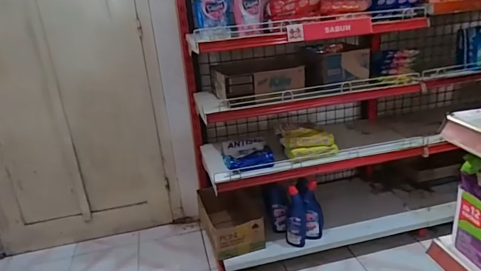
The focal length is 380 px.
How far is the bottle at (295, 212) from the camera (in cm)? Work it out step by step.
Edges: (295, 185), (293, 246)
Real span ~ 23.1 cm
Span in the image = sqrt((295 - 293)**2 + (246 - 185)**2) = 61 px
Depth = focal length * real span / span in the image = 380 * 23.1 / 61 = 143.9 cm
